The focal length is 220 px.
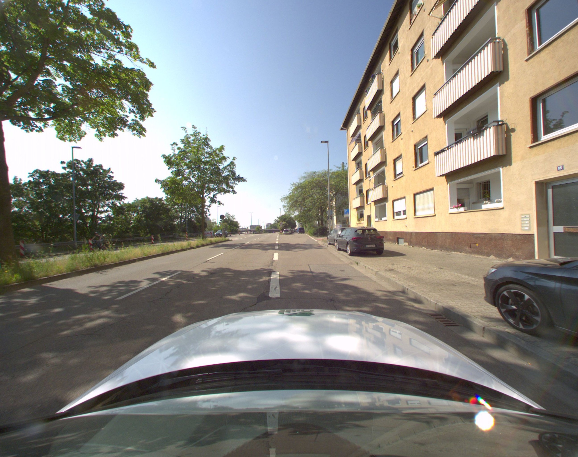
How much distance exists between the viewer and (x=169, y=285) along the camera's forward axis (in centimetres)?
617

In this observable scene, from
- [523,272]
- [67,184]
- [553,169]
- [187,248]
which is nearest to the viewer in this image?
[523,272]

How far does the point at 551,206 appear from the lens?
6.85 meters

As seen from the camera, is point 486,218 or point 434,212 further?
point 434,212

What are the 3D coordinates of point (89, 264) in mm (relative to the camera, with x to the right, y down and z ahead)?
(-7520, 1377, 7980)

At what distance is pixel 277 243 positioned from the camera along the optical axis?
22.6 m

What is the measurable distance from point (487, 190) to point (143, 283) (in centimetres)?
1350

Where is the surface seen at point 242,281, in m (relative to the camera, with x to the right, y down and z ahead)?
(-1.51, 1.60, 6.50)

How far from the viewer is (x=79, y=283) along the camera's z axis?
6.43 metres

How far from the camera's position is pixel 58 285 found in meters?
6.21

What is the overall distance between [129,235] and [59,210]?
32.3ft

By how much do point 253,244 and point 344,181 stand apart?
76.6ft

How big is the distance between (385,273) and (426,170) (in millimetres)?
7898

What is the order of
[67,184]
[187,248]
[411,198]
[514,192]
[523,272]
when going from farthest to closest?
[67,184]
[187,248]
[411,198]
[514,192]
[523,272]

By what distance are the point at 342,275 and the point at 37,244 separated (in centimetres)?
2909

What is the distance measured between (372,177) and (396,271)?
14.7 meters

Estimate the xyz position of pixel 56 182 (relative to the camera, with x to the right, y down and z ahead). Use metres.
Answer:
(-23.68, -4.37, 21.65)

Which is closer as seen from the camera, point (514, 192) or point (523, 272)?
point (523, 272)

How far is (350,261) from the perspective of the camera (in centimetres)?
999

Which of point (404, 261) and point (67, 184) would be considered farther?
point (67, 184)

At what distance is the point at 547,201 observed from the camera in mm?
6276

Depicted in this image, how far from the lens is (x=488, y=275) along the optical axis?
3.36m

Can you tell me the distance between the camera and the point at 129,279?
22.2 ft
